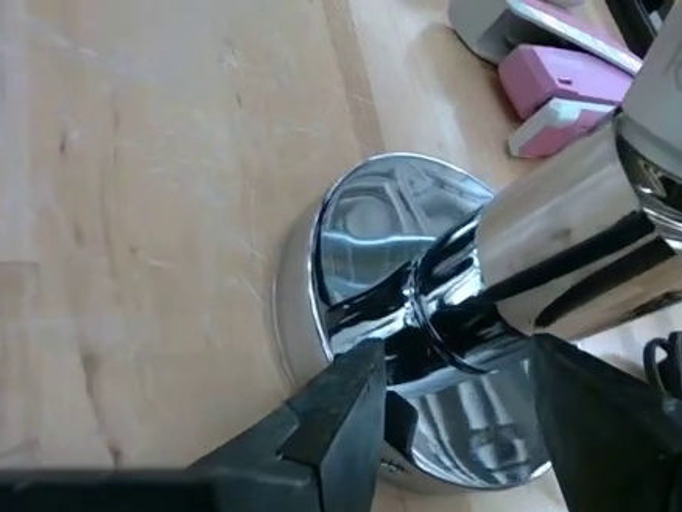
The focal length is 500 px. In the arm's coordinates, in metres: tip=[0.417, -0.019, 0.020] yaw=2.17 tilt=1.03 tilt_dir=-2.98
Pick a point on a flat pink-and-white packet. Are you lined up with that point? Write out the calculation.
Flat pink-and-white packet: at (562, 94)
Where the gripper would land if it went straight down: (454, 369)
Offset right in the image ≈ 0.066 m
Offset up in the image ≈ 0.137 m
Image right, in the arm's axes = (cos(yaw), sin(yaw)) = (cos(2.17), sin(2.17)) = (-0.564, 0.826)
Image up, in the arm's axes = (-sin(yaw), cos(yaw)) = (-0.826, -0.564)
Move = offset right × image right + offset up × image up = 0.066 × (-0.564, 0.826) + 0.137 × (-0.826, -0.564) = (-0.150, -0.023) m
Target = tip + move = (0.417, -0.019) + (-0.150, -0.023) = (0.267, -0.042) m
Length of the move = √((-0.150)² + (-0.023)²) = 0.152 m
Lined up (within 0.02 m)? 0.152 ≥ 0.02, so no
